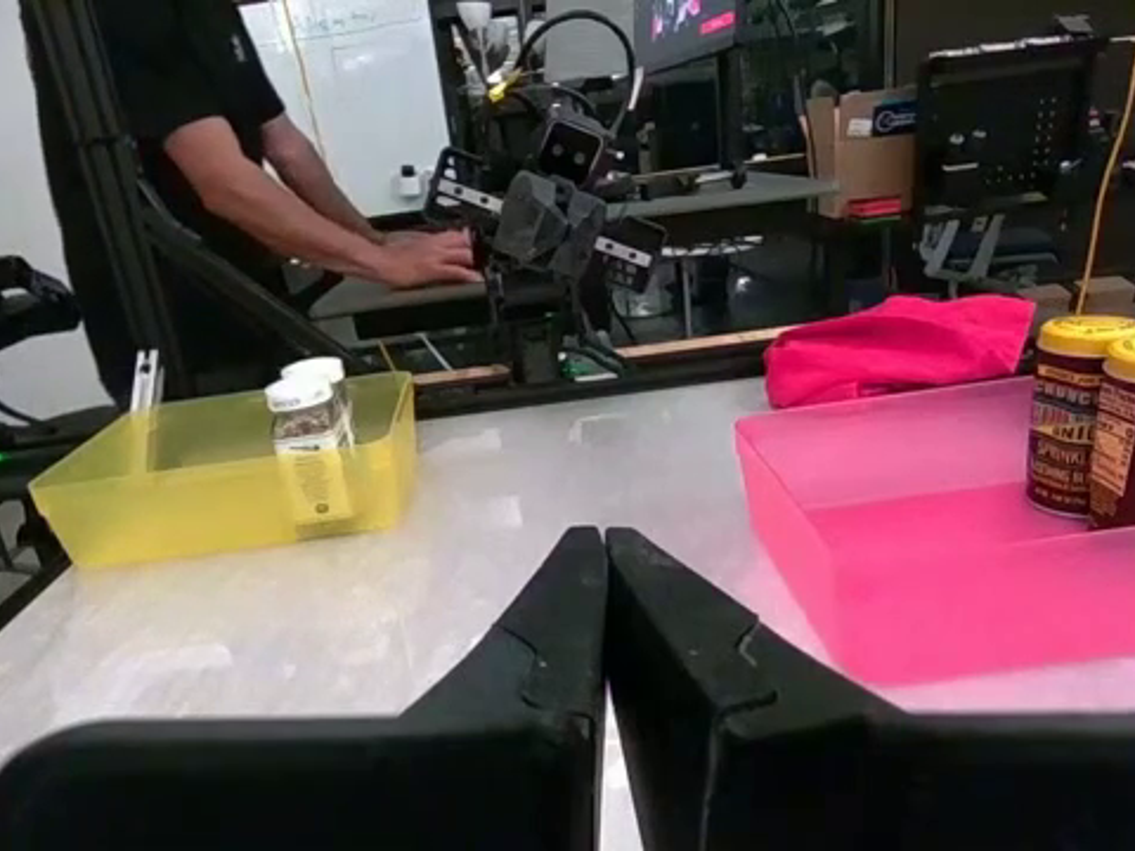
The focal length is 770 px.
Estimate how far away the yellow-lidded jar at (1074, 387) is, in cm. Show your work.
True size ≈ 11.2 cm
Edges: (1037, 503), (1098, 315)
Size in pixels = √((1098 − 1037)² + (503 − 315)²) = 198 px
Distance = focal length × true size / size in pixels = 770 × 11.2 / 198 = 43.6 cm
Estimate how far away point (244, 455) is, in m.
0.698
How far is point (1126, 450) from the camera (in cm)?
37.9
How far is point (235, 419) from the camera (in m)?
0.693
